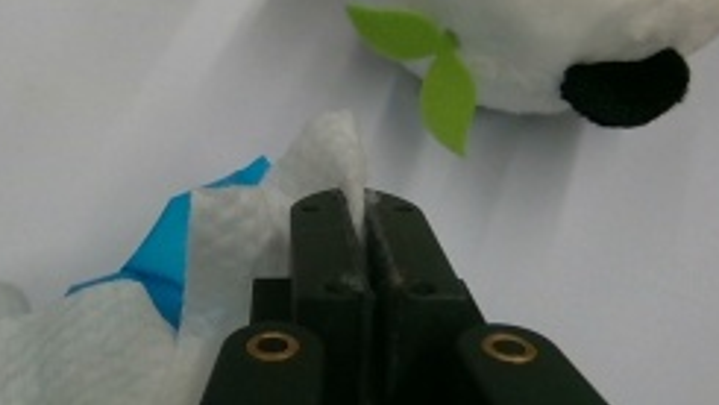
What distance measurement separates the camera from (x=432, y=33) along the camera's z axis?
20.6 cm

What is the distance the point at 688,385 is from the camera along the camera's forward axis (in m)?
0.220

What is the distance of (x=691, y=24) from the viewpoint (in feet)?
0.664

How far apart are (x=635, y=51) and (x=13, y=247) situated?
8.35 inches

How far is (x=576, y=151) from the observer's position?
0.253m

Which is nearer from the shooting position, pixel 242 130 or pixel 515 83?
pixel 515 83

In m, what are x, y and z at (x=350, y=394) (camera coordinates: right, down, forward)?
(-0.001, 0.025, 0.082)

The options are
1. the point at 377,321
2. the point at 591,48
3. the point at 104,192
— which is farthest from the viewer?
the point at 104,192

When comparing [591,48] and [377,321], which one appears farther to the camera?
[591,48]

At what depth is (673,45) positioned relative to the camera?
0.206 m

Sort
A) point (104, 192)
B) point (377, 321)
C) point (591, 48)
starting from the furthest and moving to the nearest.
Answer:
point (104, 192) > point (591, 48) > point (377, 321)

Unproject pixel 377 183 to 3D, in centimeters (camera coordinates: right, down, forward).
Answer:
(0.6, -0.7, 23.7)

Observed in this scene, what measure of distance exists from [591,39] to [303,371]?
16.2 cm

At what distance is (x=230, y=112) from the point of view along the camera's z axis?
24.2 centimetres

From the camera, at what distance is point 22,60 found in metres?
0.240

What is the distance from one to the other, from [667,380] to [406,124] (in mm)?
125

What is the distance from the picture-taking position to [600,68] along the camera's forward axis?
0.202 metres

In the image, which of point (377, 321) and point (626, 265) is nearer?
point (377, 321)

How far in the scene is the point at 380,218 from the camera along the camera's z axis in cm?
10.6

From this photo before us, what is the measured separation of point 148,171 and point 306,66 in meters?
0.076

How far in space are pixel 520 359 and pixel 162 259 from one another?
0.093 meters

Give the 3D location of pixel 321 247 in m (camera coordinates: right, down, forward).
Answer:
(-0.006, 0.007, 0.091)
